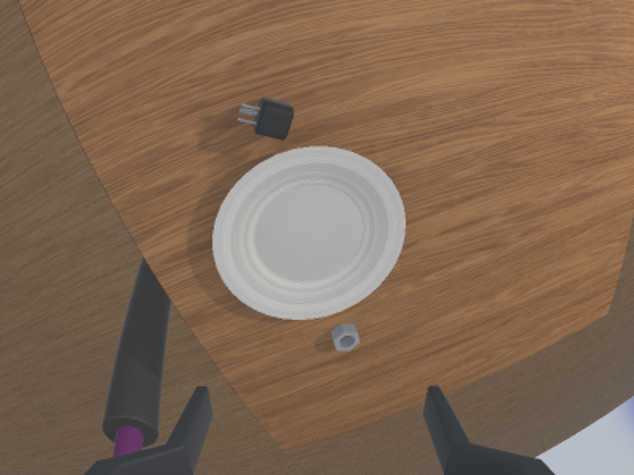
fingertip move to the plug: 3.8cm to the left, 10.3cm up, 22.2cm forward
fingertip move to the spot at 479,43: 16.4cm to the right, 19.6cm up, 28.1cm forward
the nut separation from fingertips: 38.7cm
